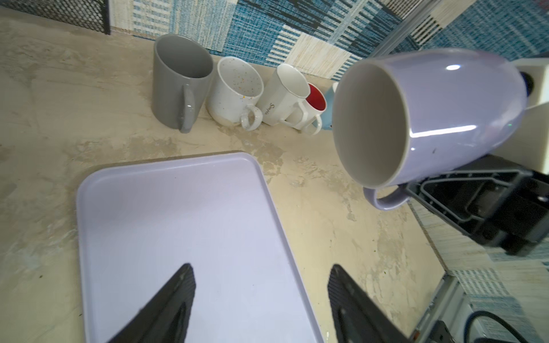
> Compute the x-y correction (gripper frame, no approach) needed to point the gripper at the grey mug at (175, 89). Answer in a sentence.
The in-plane displacement from the gripper axis to the grey mug at (175, 89) amounts to 11.9 centimeters to the left and 5.7 centimeters up.
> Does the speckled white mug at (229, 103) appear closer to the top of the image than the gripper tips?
Yes.
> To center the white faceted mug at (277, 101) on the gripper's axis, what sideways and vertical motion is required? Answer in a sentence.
Aiming the tool tip at the white faceted mug at (277, 101) without moving forward requires 3.4 centimeters to the right and 2.2 centimeters up.
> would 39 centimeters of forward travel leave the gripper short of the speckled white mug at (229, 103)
no
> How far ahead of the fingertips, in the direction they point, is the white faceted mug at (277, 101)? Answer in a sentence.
Only counting the approach direction, the white faceted mug at (277, 101) is forward of the fingertip plane by 34.4 centimeters.
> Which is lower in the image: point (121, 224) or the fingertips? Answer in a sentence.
In the image, the fingertips appear lower than point (121, 224).
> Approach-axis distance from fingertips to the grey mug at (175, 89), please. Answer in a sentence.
The approach depth from the fingertips to the grey mug at (175, 89) is about 22.5 centimeters.
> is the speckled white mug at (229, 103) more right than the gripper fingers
no
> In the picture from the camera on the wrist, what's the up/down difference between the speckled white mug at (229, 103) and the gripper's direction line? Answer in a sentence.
In the eye-in-hand camera, the up/down gap between the gripper's aim and the speckled white mug at (229, 103) is 2.7 centimeters up.
